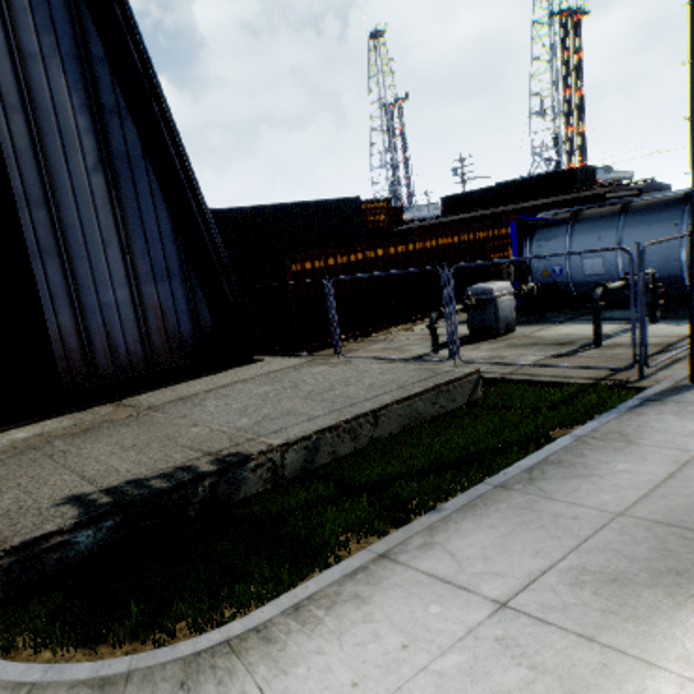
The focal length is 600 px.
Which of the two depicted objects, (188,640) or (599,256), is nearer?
(188,640)

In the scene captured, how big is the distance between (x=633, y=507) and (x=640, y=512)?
129 millimetres

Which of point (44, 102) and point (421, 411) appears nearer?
point (421, 411)

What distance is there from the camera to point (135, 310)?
1275 centimetres

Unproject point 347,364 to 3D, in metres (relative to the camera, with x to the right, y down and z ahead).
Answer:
(-0.02, 0.43, 12.50)

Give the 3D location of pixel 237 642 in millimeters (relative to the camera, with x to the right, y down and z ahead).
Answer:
(-853, 2292, 4389)

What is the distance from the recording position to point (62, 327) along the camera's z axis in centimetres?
1173

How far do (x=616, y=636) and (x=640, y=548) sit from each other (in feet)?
4.17

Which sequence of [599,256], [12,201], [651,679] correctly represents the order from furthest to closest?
[599,256] → [12,201] → [651,679]

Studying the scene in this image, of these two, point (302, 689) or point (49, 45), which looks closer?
point (302, 689)

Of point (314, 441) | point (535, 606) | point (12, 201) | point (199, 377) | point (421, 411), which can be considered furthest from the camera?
point (199, 377)

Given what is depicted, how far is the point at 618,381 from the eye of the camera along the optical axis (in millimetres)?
10292

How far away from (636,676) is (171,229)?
12.1m

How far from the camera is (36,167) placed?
37.5ft

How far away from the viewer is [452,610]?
14.8ft

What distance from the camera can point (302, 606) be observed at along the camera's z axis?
4.77 metres

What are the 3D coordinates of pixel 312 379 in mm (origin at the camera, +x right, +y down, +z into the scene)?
(-699, 682, 11474)

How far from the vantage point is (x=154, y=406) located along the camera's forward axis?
11112 millimetres

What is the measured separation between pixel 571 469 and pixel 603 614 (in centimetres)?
277

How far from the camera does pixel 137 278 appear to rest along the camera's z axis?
42.0 ft

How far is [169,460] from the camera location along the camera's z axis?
7580mm

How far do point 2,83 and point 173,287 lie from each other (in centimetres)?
484

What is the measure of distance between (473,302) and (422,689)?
1285 cm
